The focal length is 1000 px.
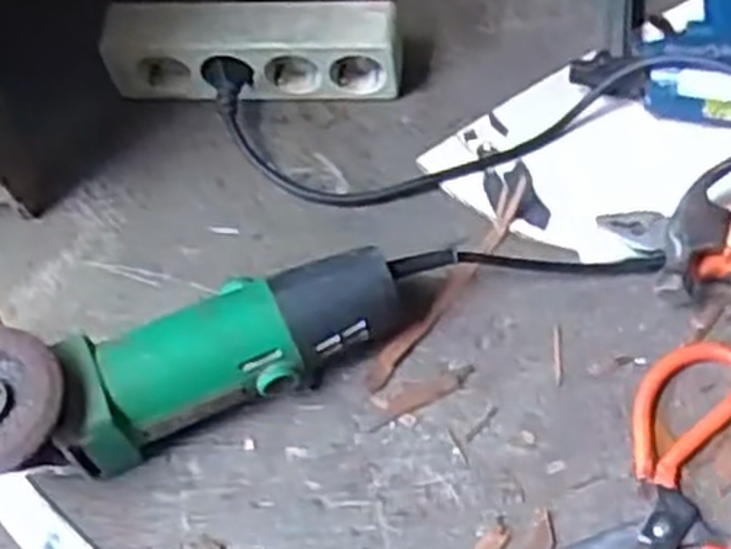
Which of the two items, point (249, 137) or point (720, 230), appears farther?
point (249, 137)

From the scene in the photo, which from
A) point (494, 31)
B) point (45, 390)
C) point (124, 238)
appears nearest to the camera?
point (45, 390)

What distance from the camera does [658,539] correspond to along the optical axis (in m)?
0.524

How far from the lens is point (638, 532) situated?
533 mm

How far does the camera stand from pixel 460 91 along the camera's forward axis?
699 millimetres

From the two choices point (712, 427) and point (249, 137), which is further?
point (249, 137)

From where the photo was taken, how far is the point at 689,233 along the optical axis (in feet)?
1.896

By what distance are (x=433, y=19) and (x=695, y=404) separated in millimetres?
340

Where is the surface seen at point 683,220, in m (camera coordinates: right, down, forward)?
(0.187, -0.032, 0.584)

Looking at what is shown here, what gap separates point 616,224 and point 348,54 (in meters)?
0.205

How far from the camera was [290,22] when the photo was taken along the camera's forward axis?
0.664 m

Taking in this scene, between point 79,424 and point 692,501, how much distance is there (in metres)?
0.334

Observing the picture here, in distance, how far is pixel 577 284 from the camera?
2.021 feet

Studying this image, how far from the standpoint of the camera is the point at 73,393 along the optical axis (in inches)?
21.02

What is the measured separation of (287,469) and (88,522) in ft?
0.376

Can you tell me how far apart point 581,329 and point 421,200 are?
13.4 cm

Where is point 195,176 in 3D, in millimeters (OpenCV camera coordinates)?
(-112, -64, 678)

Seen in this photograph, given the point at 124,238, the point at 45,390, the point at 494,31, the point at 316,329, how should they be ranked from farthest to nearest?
the point at 494,31
the point at 124,238
the point at 316,329
the point at 45,390

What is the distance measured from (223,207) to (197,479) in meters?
0.184

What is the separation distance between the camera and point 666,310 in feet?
1.955

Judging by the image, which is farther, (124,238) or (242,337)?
(124,238)

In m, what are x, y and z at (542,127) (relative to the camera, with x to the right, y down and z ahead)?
(0.118, -0.098, 0.672)

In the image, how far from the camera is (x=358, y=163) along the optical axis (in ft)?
2.226
